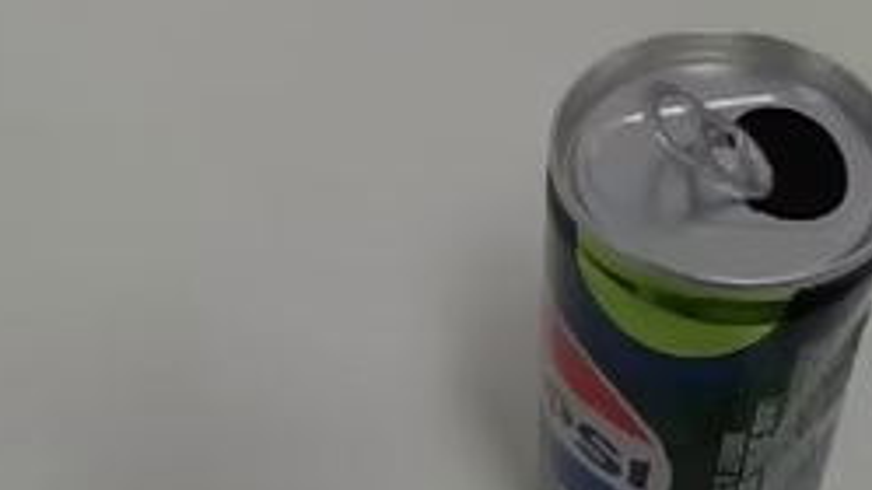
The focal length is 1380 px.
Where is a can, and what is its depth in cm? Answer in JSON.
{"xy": [712, 253], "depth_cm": 18.9}
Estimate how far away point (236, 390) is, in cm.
28.9
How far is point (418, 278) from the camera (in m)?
0.312
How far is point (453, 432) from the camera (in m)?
0.284
